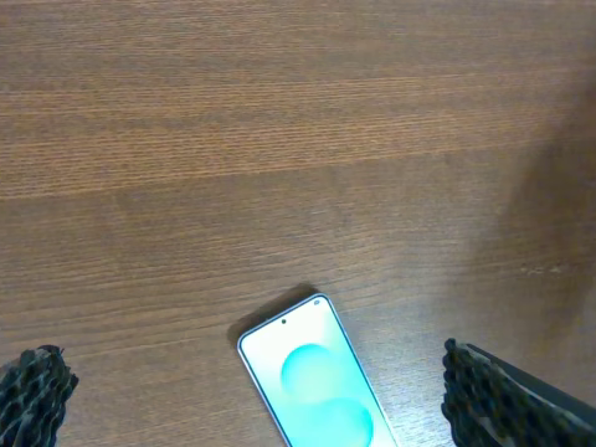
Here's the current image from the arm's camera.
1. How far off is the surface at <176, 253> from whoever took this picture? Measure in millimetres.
Roughly 256 millimetres.
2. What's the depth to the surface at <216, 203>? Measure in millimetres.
Roughly 264 millimetres.
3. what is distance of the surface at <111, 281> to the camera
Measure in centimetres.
Roughly 24.4 centimetres.
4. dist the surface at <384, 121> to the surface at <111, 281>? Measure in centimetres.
Roughly 21.9 centimetres.
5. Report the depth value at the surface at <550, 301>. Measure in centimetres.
Roughly 34.7 centimetres.
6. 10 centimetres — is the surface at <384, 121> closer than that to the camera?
No.
